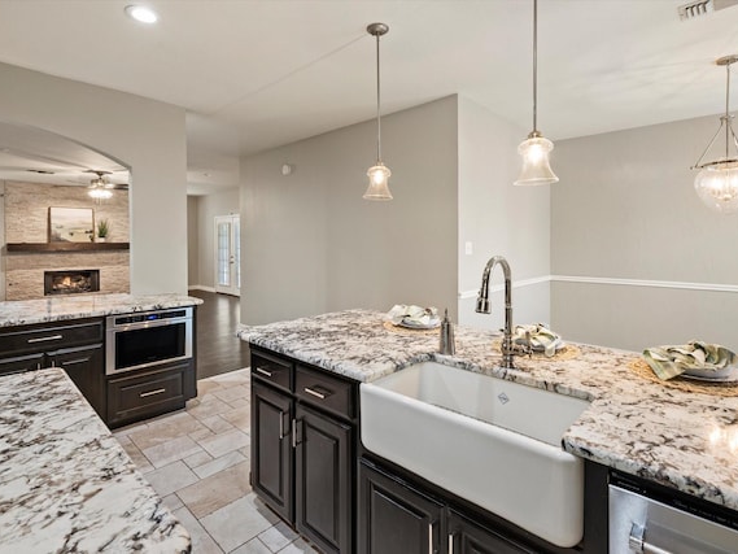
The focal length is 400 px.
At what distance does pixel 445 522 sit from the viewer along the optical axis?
122 cm

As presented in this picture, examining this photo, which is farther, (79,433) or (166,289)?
(166,289)

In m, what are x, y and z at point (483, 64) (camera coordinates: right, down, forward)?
(0.86, -1.60, 3.03)

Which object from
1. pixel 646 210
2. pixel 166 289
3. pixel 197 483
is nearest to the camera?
pixel 197 483

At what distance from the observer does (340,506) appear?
5.20 ft

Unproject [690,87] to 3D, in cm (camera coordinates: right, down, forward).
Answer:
(279, -164, 354)

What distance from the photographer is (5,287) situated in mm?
7938

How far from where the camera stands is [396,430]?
1.33 metres

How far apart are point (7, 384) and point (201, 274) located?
11.1 m

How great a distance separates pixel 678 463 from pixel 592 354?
0.89m

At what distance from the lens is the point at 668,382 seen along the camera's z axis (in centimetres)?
141

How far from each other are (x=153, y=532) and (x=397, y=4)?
2.62m

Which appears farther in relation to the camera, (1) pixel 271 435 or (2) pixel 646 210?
(2) pixel 646 210

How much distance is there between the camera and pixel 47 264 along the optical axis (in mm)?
8323

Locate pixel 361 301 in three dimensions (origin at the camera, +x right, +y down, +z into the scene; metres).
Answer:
(-0.09, 0.27, 4.47)

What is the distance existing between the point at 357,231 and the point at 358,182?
54cm

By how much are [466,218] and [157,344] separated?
9.33 ft

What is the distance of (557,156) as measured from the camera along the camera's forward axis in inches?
209

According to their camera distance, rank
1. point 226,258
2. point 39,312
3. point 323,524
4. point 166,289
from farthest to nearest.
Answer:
point 226,258
point 166,289
point 39,312
point 323,524

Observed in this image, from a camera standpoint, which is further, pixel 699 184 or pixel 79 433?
pixel 699 184

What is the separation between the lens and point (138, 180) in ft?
11.7

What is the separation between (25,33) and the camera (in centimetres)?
253

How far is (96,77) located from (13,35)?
651mm
